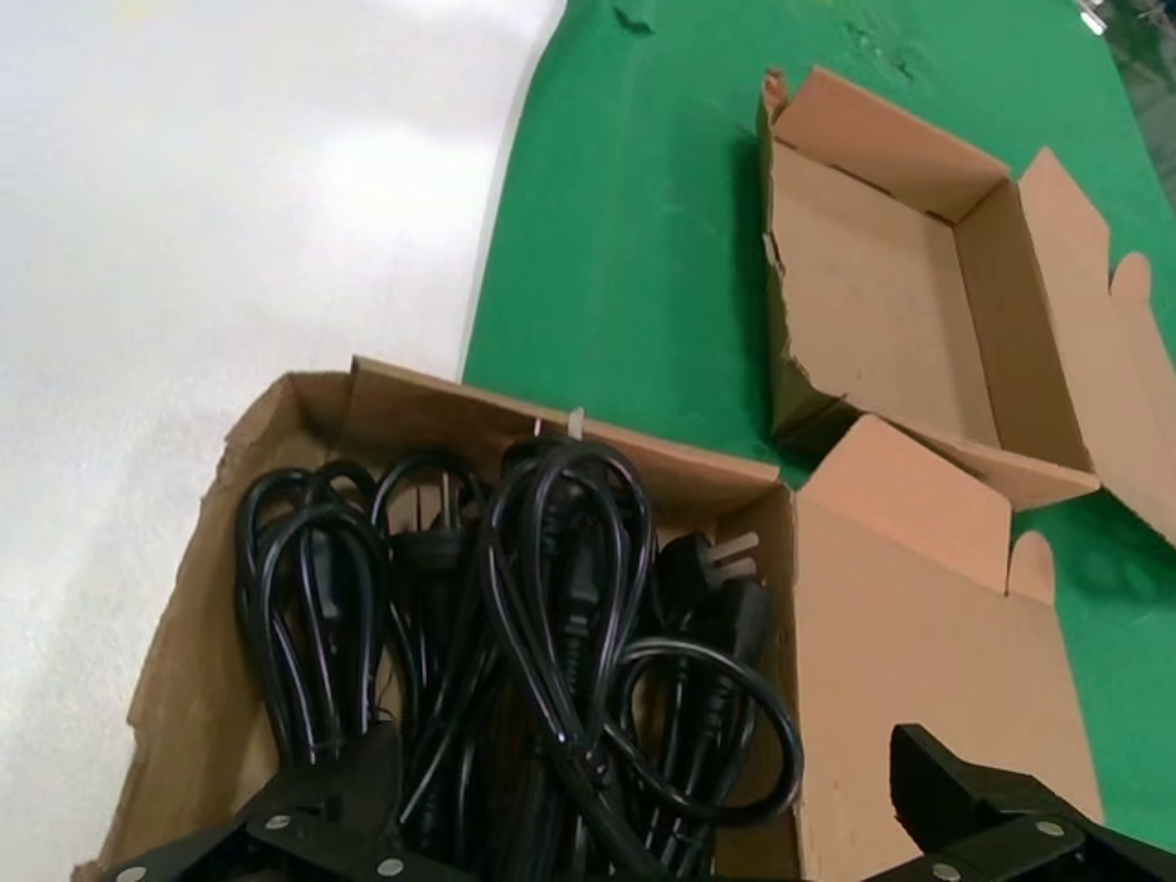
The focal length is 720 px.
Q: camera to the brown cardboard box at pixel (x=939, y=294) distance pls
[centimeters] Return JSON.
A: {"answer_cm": 49.9}
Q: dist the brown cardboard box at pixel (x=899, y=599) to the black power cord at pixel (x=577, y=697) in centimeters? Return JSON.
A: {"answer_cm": 17.5}
